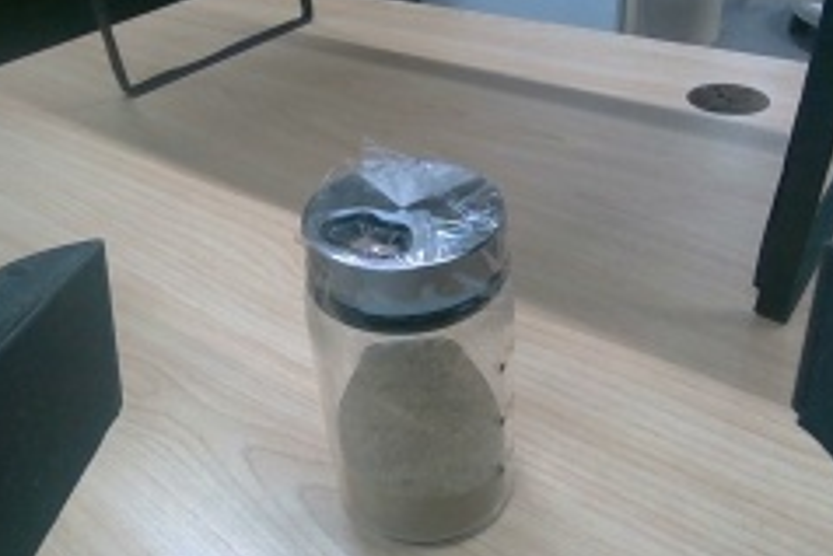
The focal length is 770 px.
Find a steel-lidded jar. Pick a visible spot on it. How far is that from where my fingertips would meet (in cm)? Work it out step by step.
Where the fingertips would meet: pixel (448, 266), depth ~ 11.2 cm
Steel-lidded jar: pixel (407, 347), depth ~ 22.7 cm
Ahead = object depth - fingertip depth = 22.7 - 11.2 = 11.5 cm
Right of the fingertips ~ -0.3 cm
Down from the fingertips ~ 3.1 cm
Distance = sqrt(ahead**2 + right**2 + down**2) = sqrt(11.5**2 + (-0.3)**2 + 3.1**2) = 11.9 cm
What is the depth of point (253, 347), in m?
0.37
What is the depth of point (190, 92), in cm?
67.0
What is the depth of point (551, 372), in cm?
33.9
